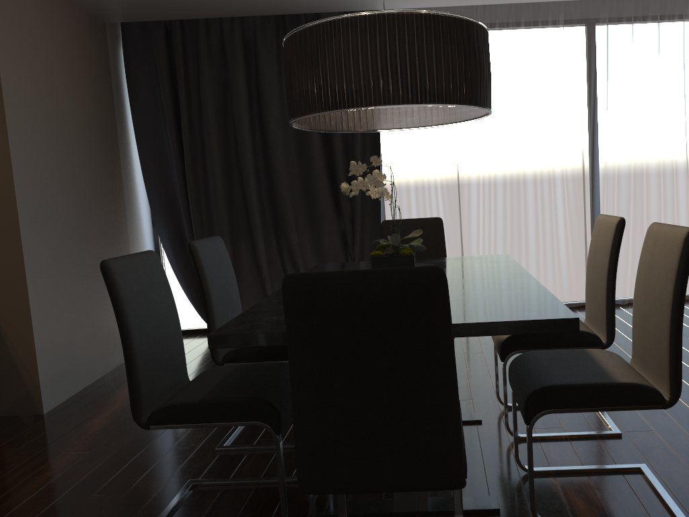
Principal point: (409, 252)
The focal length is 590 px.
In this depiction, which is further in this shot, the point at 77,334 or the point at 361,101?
the point at 77,334

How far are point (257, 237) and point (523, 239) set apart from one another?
7.40ft

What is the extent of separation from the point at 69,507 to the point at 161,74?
343 cm

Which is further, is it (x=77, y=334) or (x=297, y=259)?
(x=297, y=259)

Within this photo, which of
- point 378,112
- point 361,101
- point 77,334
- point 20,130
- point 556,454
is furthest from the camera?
point 77,334

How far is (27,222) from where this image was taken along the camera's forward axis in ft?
10.8

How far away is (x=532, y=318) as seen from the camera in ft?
5.38

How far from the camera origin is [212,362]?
4.21 meters

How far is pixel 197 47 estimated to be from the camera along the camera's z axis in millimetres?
4717

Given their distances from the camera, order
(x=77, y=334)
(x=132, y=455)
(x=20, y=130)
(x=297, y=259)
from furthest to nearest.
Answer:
1. (x=297, y=259)
2. (x=77, y=334)
3. (x=20, y=130)
4. (x=132, y=455)

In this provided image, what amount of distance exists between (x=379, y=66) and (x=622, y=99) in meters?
3.78

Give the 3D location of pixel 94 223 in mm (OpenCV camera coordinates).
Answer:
(-2156, -202, 4051)

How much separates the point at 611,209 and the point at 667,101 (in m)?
1.04

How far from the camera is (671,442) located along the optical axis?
252 cm

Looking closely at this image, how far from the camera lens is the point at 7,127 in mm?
3175

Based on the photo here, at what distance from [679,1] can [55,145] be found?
16.1ft

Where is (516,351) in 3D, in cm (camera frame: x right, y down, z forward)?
(47, 43, 259)

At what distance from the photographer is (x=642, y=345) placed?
2.11 meters

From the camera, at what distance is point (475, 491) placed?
2.22 meters

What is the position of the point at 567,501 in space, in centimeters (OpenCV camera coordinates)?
(56, 89, 211)

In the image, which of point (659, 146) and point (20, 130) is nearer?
point (20, 130)

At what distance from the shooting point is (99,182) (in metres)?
4.16

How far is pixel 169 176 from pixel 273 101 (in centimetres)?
108
